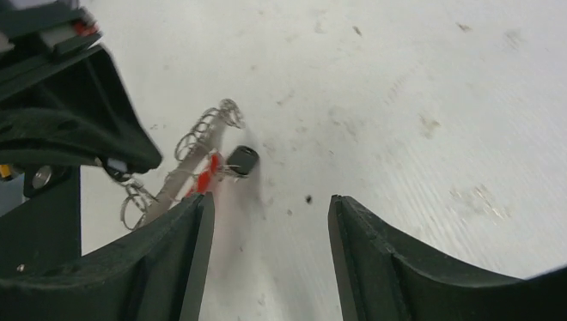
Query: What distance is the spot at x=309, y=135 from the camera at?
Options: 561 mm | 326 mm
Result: 326 mm
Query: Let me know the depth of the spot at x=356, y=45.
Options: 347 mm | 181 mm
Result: 347 mm
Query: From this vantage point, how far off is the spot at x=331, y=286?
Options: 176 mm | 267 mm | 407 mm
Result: 267 mm
